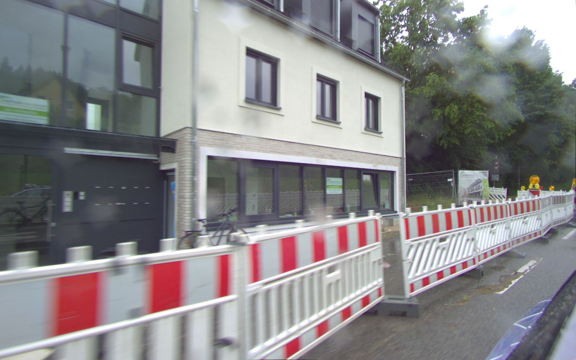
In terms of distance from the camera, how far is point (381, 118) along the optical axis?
1131cm

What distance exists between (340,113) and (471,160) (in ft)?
53.0

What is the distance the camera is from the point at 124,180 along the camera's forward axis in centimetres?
697

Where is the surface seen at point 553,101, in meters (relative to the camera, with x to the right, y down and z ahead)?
(18.87, -5.09, 20.90)

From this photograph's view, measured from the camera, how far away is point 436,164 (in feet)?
66.6

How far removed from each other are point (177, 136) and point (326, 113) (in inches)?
208

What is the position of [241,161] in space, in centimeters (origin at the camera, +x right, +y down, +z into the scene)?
(-105, -35, 726)

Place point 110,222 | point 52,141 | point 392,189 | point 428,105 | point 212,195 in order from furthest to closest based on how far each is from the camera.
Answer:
point 428,105
point 392,189
point 212,195
point 110,222
point 52,141

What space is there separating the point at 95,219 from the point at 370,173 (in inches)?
340

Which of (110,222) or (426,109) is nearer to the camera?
(110,222)

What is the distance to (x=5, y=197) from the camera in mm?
8737

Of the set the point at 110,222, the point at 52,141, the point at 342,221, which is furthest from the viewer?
the point at 342,221

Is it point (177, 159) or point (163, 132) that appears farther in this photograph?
point (163, 132)

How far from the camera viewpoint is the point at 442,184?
20.4 m

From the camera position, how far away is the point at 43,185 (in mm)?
6028

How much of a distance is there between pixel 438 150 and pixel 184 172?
64.9ft

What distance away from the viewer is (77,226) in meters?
6.33

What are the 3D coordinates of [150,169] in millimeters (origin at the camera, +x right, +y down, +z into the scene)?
(-3311, -174, 7351)

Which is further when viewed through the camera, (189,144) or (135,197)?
(135,197)

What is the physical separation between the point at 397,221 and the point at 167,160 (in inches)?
316

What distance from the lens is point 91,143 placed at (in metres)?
6.55

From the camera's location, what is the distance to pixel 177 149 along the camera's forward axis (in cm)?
667

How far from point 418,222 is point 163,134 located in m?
9.63
